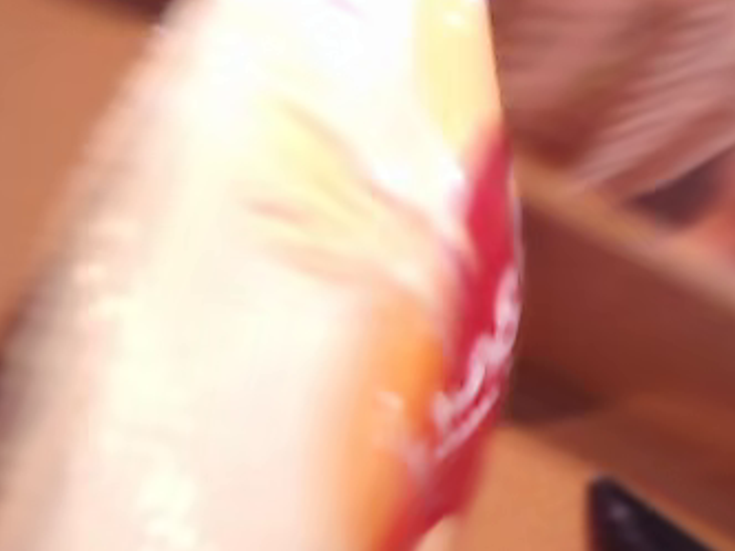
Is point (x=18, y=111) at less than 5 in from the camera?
No.
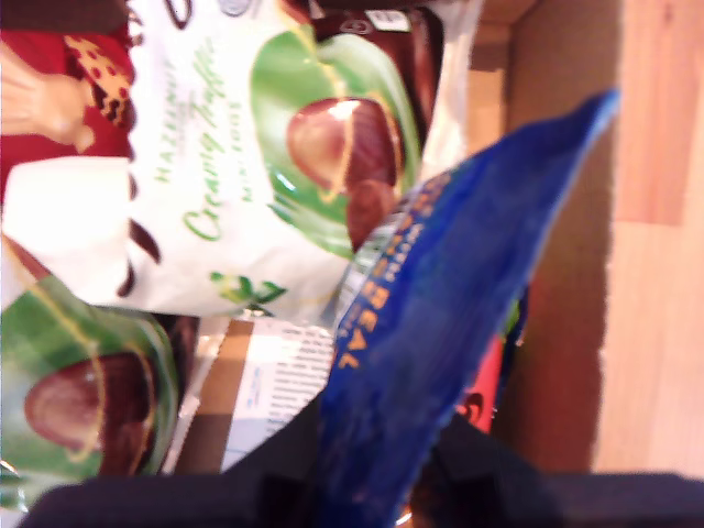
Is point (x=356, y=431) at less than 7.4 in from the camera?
Yes.
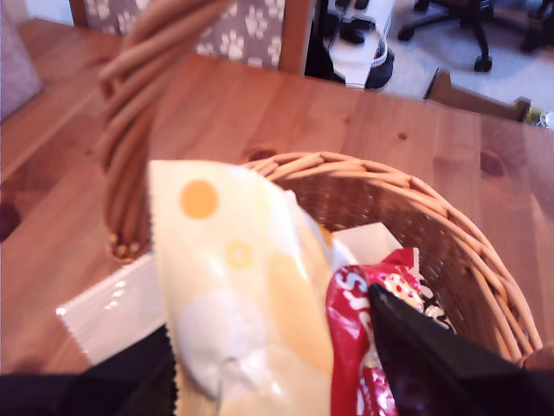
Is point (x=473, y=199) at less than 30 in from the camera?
Yes.
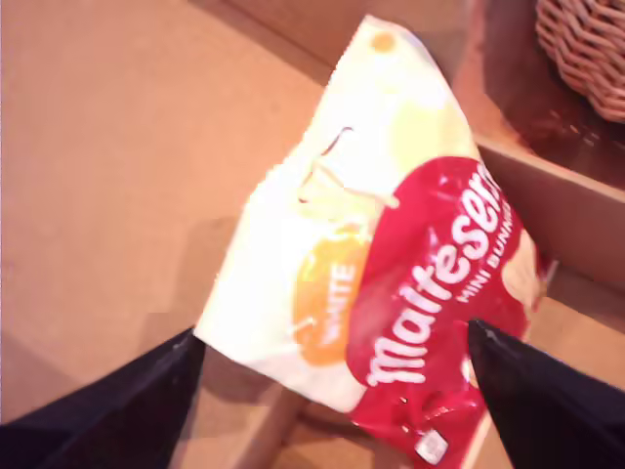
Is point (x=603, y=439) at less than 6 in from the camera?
Yes.
